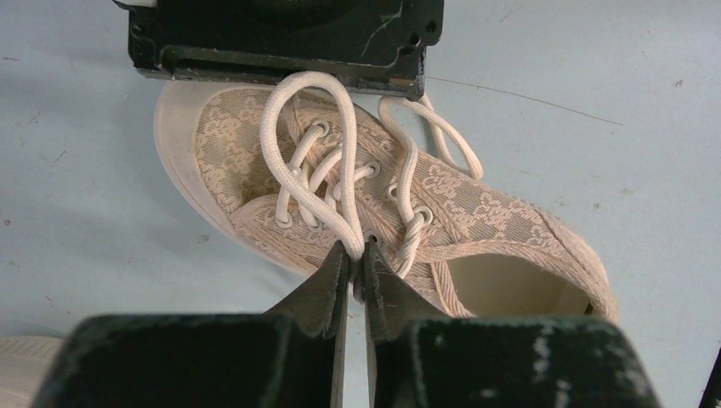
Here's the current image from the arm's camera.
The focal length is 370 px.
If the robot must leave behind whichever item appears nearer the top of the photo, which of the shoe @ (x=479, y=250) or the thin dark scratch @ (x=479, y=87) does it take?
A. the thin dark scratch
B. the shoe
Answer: B. the shoe
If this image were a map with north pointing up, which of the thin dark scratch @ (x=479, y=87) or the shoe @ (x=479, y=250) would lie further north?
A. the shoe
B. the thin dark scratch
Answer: B. the thin dark scratch
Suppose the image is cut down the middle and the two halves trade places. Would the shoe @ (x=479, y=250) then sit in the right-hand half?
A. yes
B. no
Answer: B. no
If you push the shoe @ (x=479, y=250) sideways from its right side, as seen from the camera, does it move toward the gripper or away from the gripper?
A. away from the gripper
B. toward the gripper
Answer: B. toward the gripper
